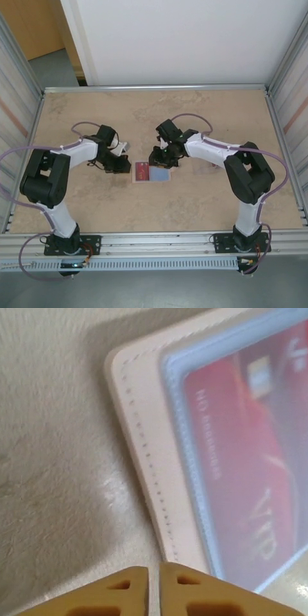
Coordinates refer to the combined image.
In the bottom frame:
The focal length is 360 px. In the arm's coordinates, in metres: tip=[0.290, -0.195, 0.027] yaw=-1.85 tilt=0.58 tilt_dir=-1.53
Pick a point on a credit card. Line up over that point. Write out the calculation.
Credit card: at (261, 453)
Where the gripper would land: (125, 552)
Error right in the picture ~ 0.045 m
Error up in the picture ~ 0.027 m
Picture right, in the arm's axes = (cos(yaw), sin(yaw)) = (cos(-1.85), sin(-1.85)) = (-0.276, -0.961)
Picture up, in the arm's axes = (-sin(yaw), cos(yaw)) = (0.961, -0.276)
Move = error right * picture right + error up * picture up = 0.045 * (-0.276, -0.961) + 0.027 * (0.961, -0.276) = (0.014, -0.051) m
Target = tip + move = (0.290, -0.195) + (0.014, -0.051) = (0.304, -0.246) m
Length of the move = sqrt(0.014**2 + (-0.051)**2) = 0.053 m
Already lined up (within 0.02 m)? 0.053 >= 0.02, so no
